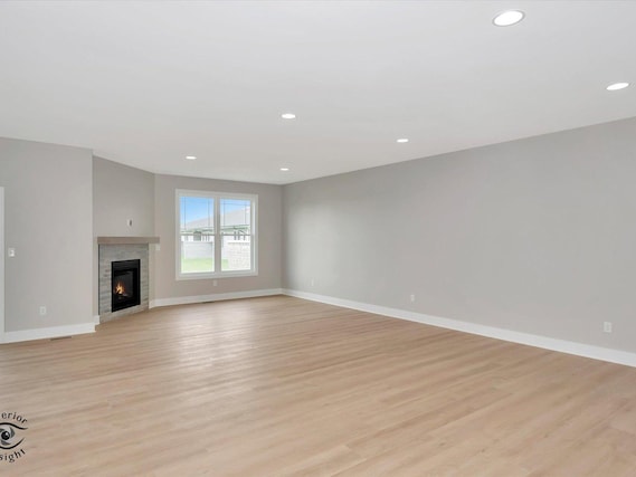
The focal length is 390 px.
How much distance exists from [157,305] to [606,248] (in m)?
7.32

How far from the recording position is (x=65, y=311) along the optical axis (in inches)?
214

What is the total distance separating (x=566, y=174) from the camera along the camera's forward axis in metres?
4.66

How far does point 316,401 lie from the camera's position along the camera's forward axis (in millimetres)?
3248

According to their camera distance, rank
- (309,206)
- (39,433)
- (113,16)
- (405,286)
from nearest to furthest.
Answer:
(113,16), (39,433), (405,286), (309,206)

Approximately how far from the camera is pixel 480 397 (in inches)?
130

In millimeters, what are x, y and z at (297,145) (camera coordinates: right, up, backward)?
(-275, 1269, -5398)

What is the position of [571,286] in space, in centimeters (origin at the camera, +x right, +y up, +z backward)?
(299, -57, -461)

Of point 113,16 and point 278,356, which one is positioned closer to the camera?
point 113,16

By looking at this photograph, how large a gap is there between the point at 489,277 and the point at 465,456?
3439 millimetres

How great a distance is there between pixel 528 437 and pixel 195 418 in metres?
2.35

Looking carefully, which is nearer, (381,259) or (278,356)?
(278,356)

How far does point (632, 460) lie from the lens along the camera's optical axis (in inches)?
93.4

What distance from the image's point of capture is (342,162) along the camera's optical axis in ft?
21.9

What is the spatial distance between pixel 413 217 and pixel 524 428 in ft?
13.3

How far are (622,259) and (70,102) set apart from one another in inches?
228

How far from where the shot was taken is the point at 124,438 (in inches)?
105

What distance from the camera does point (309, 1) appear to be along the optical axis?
6.78 feet

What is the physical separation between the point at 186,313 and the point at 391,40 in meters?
5.97

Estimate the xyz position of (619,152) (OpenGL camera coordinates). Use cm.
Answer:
(327, 93, -424)

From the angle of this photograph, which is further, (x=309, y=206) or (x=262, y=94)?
(x=309, y=206)

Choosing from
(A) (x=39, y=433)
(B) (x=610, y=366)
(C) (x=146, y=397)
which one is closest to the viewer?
(A) (x=39, y=433)

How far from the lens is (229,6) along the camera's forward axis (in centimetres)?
211
